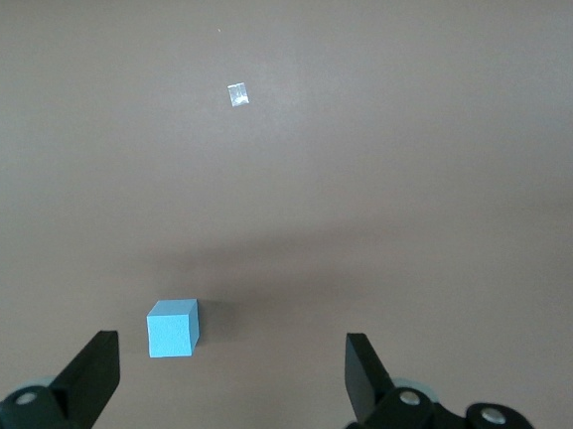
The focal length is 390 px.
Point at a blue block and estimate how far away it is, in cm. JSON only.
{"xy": [172, 319], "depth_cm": 52.6}
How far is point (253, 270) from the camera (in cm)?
57.5
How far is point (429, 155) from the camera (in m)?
0.552
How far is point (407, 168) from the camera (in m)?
0.555
